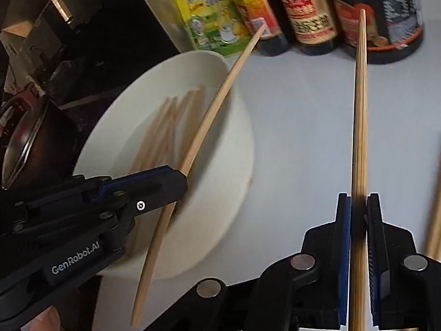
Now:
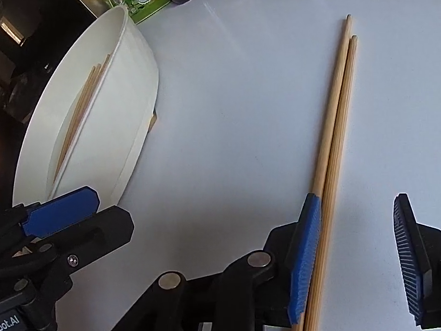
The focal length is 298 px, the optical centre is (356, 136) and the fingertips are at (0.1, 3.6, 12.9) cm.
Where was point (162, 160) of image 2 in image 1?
[256, 226]
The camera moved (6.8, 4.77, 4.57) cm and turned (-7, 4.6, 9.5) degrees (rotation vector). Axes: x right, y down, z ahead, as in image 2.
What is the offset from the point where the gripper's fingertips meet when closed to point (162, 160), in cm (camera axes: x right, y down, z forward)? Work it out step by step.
Match in image 1: (256, 226)
Lens distortion: too large to triangulate
Estimated depth: about 21.3 cm
Right of the camera: about -16.4 cm
Down from the camera: about 2.1 cm
Offset = (right, down, depth) - fingertips = (-16.4, 2.1, 21.3) - (0.1, 3.6, 12.9) = (-16.5, -1.5, 8.4) cm
Would the fingertips close on that exact spot? no
